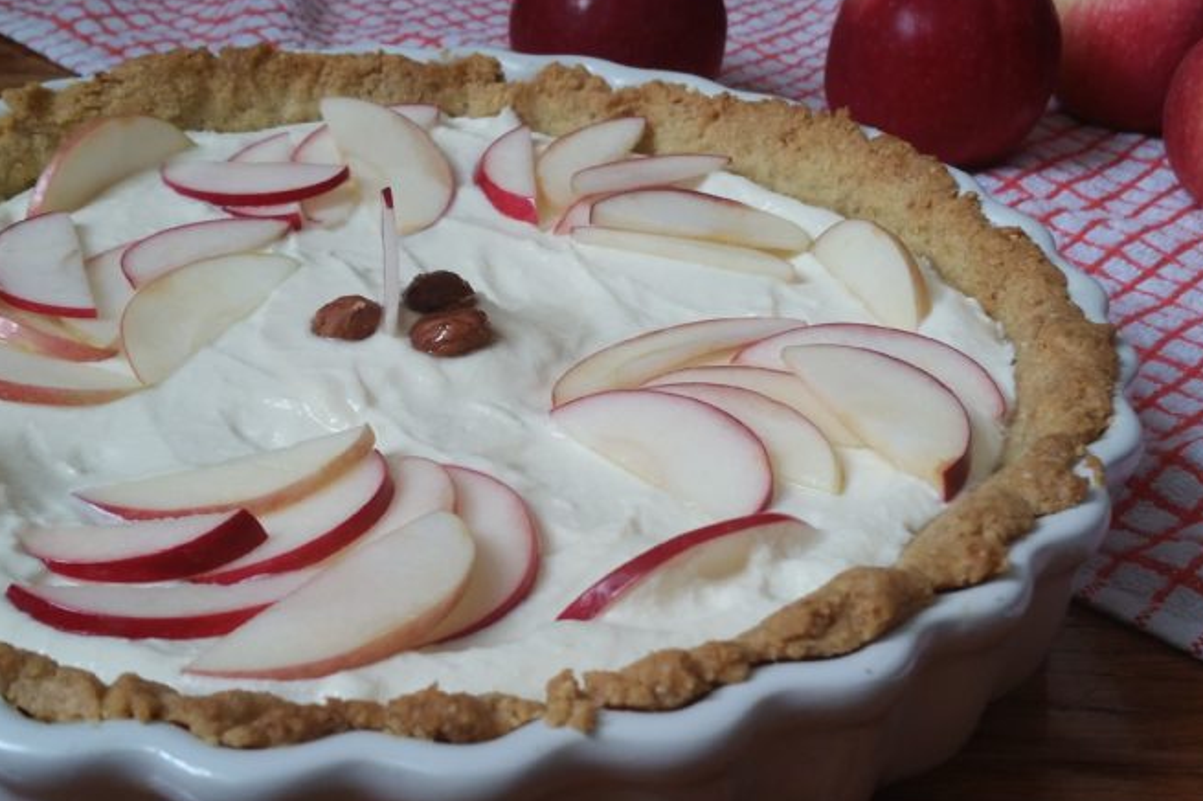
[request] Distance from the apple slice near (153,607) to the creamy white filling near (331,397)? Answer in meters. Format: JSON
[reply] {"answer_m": 0.075}
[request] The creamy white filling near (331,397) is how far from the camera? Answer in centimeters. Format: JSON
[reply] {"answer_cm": 51.8}
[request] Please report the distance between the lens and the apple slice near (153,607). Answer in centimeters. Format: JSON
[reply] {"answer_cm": 45.6}
